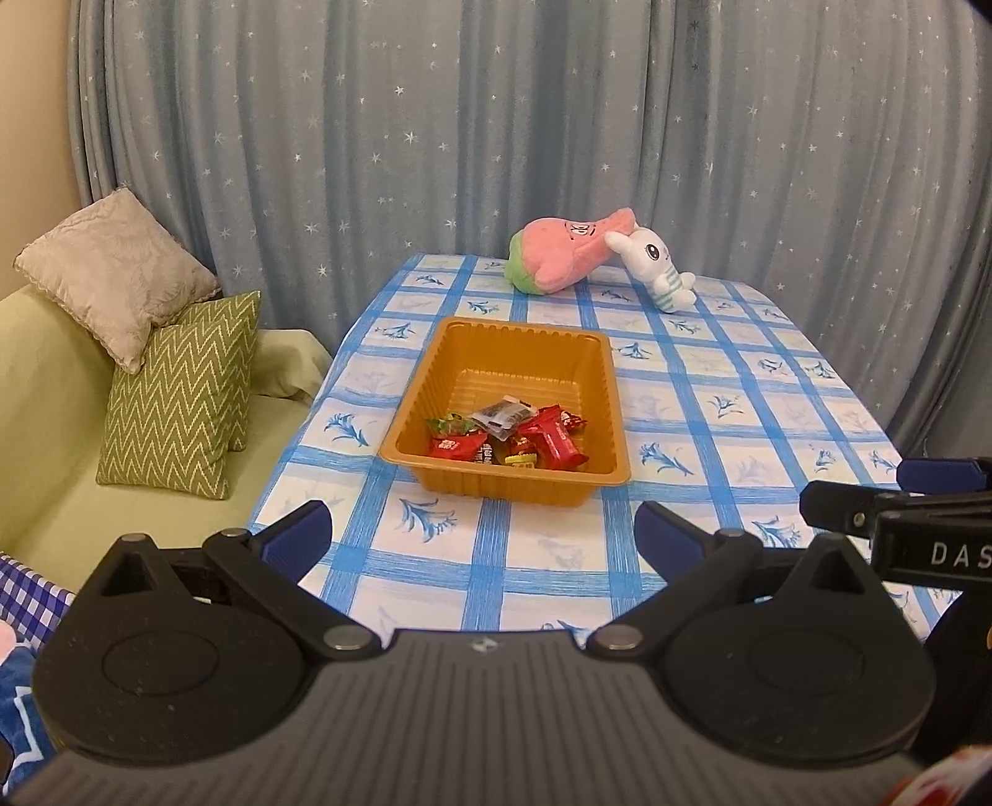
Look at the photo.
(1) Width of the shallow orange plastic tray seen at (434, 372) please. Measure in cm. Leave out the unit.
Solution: 21.3
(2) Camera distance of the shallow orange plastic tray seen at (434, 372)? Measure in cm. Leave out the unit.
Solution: 51.1
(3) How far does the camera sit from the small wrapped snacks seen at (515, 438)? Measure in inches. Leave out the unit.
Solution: 18.5
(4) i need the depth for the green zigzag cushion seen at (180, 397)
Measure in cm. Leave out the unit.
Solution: 79.6
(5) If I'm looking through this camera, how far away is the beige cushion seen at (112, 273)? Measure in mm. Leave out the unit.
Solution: 768
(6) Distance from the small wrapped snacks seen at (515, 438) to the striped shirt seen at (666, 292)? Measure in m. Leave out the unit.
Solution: 0.446
